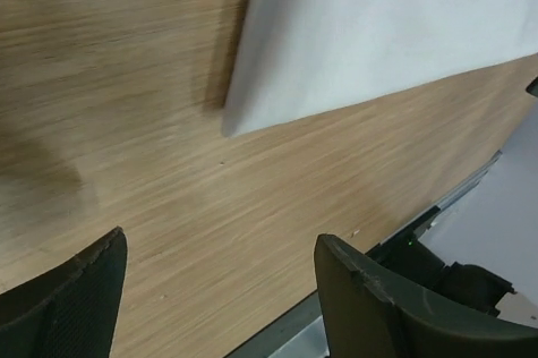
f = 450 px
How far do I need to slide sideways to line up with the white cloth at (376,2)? Right 5.2 cm.
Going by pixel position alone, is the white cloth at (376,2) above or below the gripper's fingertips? Above.
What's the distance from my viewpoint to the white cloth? 14.9 cm.
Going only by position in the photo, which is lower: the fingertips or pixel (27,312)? Pixel (27,312).
